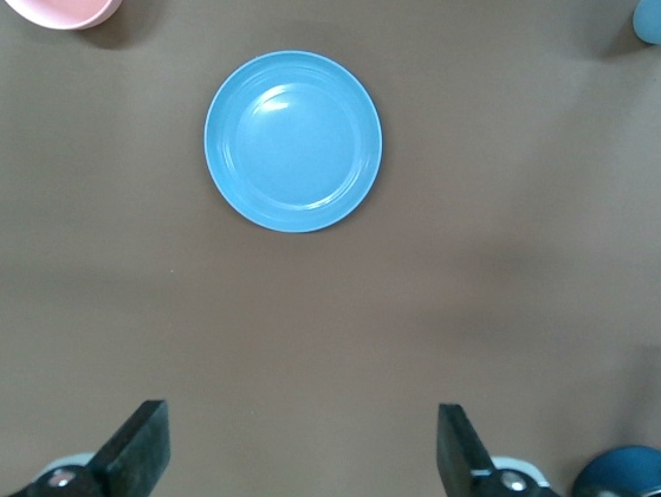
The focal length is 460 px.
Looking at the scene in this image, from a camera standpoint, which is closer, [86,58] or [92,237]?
[86,58]

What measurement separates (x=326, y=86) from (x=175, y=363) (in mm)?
396

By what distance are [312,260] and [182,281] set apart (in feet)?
0.541

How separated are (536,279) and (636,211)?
14.1 centimetres

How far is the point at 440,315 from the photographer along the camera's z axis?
0.574 metres

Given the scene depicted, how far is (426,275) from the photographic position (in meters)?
0.563

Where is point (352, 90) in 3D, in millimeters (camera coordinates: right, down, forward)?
(25, -174, 502)

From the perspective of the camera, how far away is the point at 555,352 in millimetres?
582

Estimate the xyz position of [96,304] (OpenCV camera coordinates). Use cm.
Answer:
(-29.8, 7.2, 58.4)

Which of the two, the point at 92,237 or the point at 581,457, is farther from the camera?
the point at 581,457

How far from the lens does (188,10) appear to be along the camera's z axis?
50.2cm

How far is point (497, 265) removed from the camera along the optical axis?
0.558m

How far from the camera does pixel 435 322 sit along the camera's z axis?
57.7cm

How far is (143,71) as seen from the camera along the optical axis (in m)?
0.518

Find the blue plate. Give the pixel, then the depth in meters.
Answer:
(293,142), 0.526 meters

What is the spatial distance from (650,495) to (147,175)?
27.80 inches

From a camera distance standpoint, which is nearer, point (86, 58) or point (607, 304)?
point (86, 58)

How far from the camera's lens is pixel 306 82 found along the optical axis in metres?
0.509
